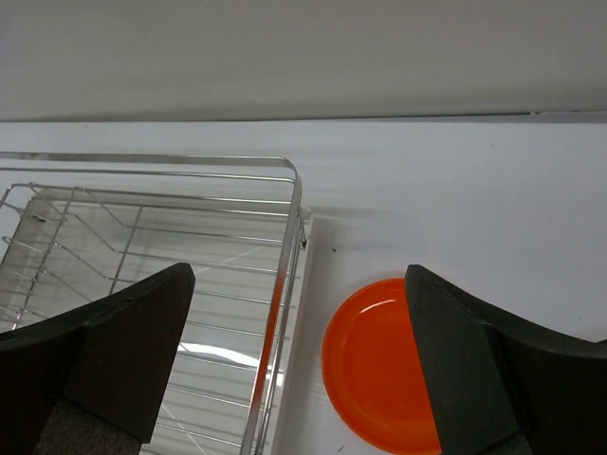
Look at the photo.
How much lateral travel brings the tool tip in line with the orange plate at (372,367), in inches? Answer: Right: 2.4 inches
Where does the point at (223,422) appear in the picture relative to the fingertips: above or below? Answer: Below
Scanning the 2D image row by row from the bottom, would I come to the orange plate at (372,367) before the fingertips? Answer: Yes
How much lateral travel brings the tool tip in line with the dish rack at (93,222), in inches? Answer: Left: 10.6 inches
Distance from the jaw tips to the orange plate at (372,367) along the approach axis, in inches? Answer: About 1.6 inches
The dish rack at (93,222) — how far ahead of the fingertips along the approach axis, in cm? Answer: About 21.8 centimetres
